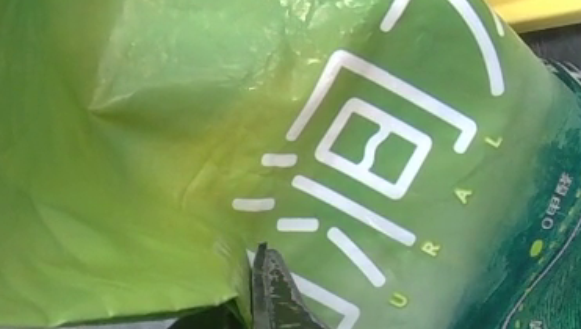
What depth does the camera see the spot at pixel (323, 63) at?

Somewhere near 14.4 cm.

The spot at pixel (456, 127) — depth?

I'd say 15.8 cm.

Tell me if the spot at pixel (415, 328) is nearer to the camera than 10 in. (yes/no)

Yes

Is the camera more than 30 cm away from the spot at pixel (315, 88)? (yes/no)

No

